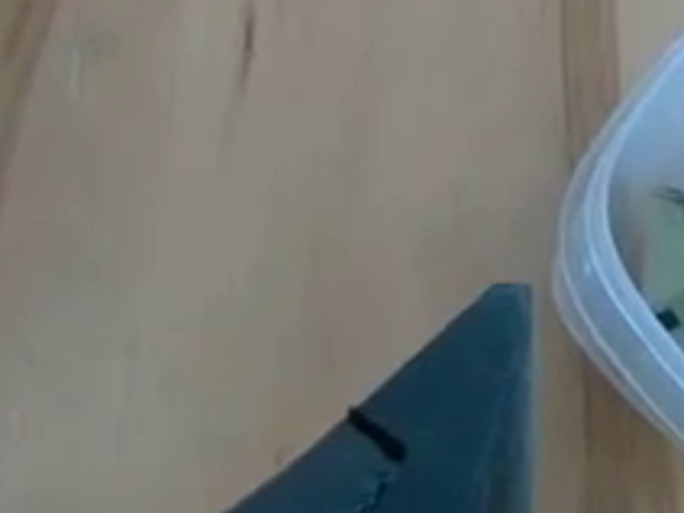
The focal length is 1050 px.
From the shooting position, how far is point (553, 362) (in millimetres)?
195

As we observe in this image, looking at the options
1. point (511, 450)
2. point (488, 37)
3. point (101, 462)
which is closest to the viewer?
point (511, 450)

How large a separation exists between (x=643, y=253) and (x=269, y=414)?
0.072m

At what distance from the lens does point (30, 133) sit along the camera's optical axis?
0.199 m

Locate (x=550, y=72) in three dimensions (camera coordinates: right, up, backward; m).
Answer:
(0.042, 0.037, -0.208)

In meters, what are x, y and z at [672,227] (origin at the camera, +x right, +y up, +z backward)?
(0.059, 0.005, -0.180)

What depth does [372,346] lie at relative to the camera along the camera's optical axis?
0.636ft

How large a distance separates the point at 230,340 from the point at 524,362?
110mm

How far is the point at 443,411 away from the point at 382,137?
0.427 feet

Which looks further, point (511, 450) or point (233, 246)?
point (233, 246)

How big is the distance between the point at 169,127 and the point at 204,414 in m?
0.053

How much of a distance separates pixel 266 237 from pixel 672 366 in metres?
0.082

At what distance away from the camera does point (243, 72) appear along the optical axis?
0.204 m

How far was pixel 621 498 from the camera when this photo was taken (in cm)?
19.0

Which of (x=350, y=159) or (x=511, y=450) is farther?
(x=350, y=159)

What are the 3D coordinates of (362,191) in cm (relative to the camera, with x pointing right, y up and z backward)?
(0.5, 1.2, -20.0)

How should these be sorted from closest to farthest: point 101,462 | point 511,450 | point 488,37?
point 511,450 < point 101,462 < point 488,37

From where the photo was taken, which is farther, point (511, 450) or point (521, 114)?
point (521, 114)

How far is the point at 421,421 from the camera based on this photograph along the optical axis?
76 mm

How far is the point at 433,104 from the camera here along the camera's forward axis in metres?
0.205

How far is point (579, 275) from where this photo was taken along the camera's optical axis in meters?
0.153

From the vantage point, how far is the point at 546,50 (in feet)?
0.686

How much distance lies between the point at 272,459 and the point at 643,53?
0.109m
